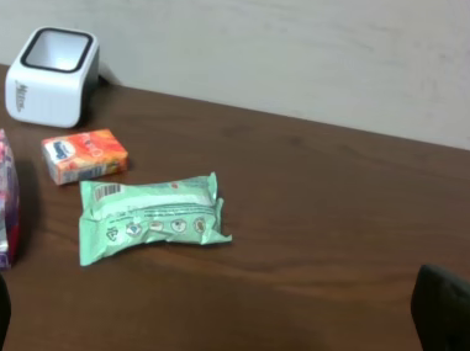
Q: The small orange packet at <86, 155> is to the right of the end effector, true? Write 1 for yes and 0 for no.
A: 0
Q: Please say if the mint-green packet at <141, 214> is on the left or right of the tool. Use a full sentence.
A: Relative to the end effector, the mint-green packet at <141, 214> falls on the left.
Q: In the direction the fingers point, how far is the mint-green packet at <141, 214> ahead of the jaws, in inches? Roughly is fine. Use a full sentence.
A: The approach depth from the fingertips to the mint-green packet at <141, 214> is about 8 in.
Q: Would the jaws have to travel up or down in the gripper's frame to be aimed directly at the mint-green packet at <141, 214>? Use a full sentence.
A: In the tool frame, pointing straight at the mint-green packet at <141, 214> requires the gripper to move down.
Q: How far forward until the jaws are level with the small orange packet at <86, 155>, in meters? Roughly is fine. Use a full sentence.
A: The small orange packet at <86, 155> lies ahead of the gripper tips, along the gripper axis, by 0.28 m.
